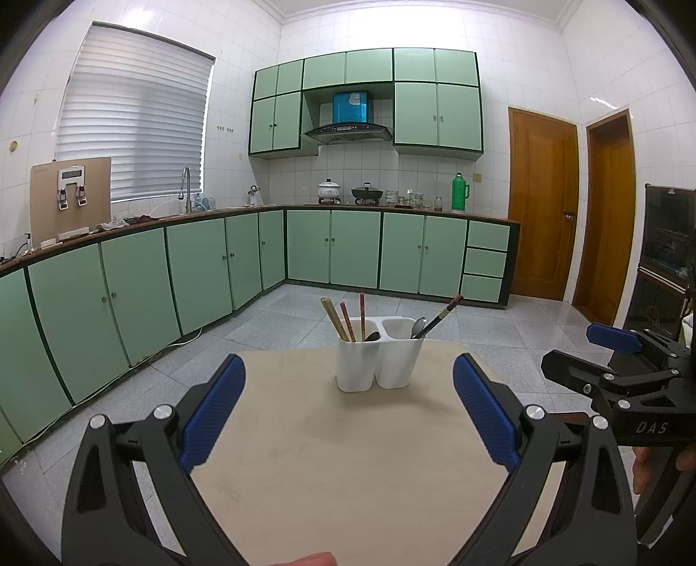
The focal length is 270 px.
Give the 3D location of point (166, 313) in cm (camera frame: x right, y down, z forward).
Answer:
(-106.2, 16.1, 127.9)

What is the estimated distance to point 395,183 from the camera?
2.601 metres

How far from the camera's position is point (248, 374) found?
0.492 metres

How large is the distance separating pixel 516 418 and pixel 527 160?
117.78 inches

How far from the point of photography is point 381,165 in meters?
2.585

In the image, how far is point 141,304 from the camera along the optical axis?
1.102 m

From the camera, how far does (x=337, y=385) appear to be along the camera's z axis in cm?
47.8

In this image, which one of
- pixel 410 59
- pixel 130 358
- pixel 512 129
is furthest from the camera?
pixel 512 129

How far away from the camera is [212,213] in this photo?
5.071ft

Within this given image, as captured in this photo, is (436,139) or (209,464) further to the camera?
(436,139)

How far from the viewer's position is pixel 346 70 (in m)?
1.945

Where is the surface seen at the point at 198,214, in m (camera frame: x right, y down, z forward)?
(-0.958, -0.450, 1.459)

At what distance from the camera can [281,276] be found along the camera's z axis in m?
2.565

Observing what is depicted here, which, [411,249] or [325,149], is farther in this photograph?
[325,149]

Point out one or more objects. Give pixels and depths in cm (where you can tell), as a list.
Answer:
- beige table (339, 470): 29.7 cm
- white two-cup utensil holder (377, 356): 43.9 cm
- dark cabinet (666, 261)
- metal spoon (419, 327): 45.5 cm

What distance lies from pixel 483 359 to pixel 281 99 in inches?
114.61

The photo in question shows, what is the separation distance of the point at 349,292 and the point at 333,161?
1.465 metres

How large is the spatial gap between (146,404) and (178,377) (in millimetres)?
258
